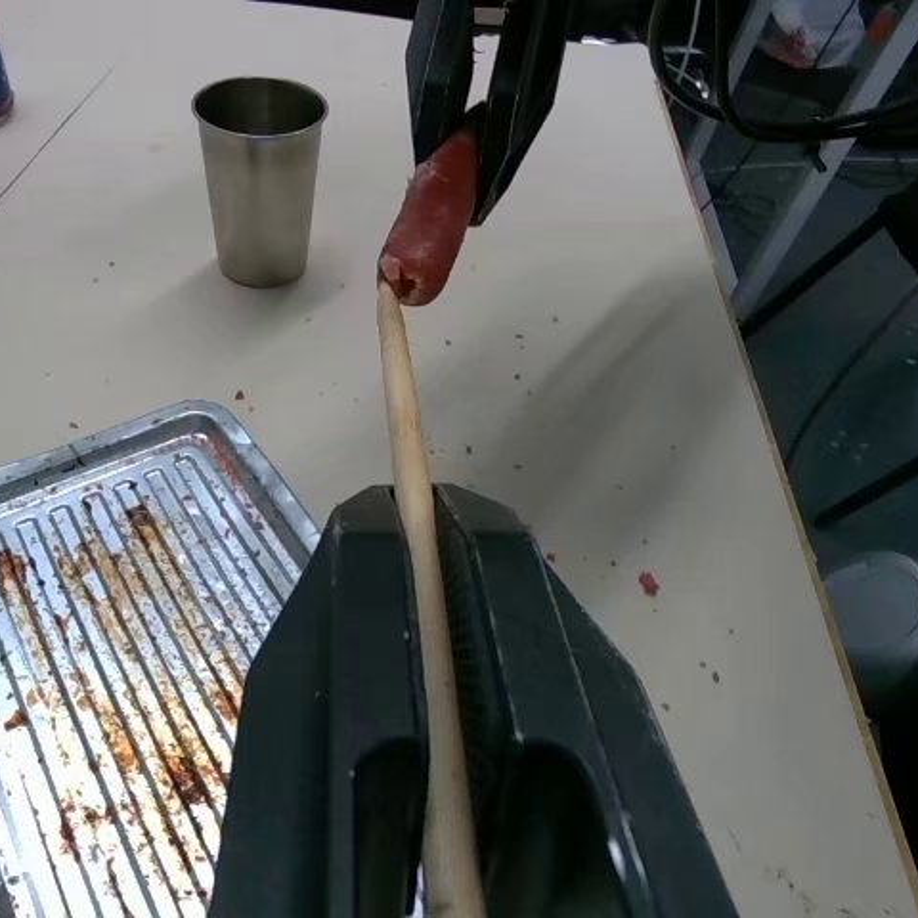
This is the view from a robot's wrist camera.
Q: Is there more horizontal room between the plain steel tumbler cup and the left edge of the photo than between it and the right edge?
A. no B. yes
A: A
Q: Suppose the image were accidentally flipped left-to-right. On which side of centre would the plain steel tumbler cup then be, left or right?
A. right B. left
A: A
